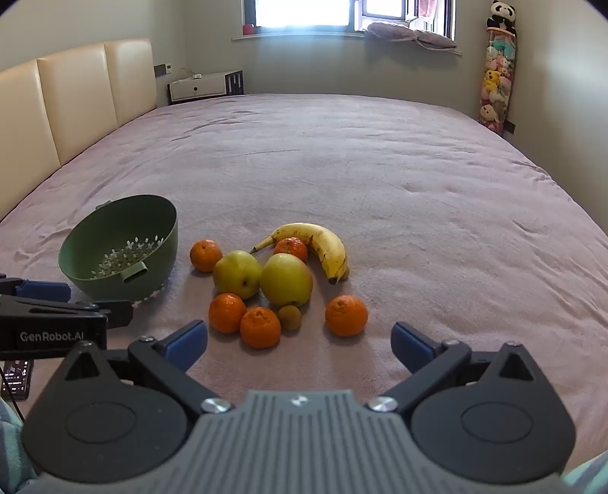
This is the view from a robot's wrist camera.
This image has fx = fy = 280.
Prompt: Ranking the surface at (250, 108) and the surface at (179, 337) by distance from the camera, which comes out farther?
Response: surface at (250, 108)

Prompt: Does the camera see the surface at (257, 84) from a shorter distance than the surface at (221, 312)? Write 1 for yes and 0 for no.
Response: 0

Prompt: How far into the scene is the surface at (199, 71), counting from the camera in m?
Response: 1.930

